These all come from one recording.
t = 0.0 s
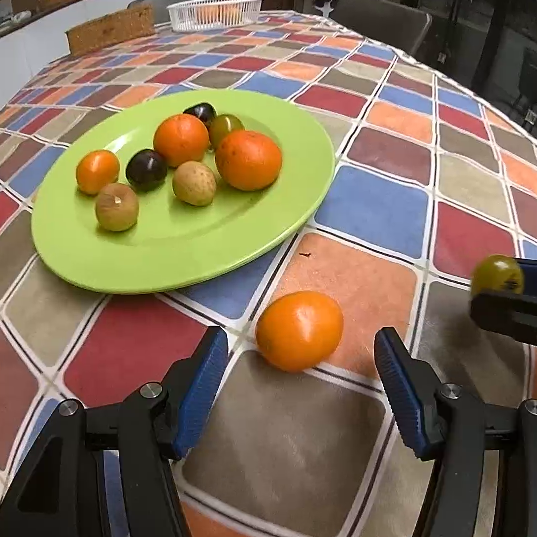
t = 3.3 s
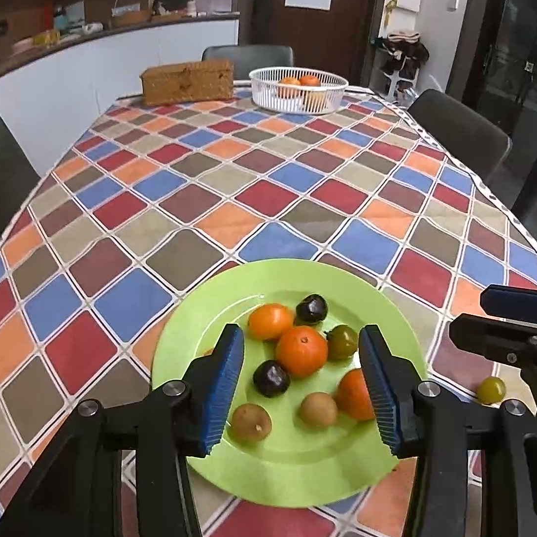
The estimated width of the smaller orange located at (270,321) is 3.8 cm.
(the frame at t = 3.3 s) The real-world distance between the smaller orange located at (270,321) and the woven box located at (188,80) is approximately 72.2 cm.
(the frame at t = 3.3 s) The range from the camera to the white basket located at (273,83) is 62.9 cm.
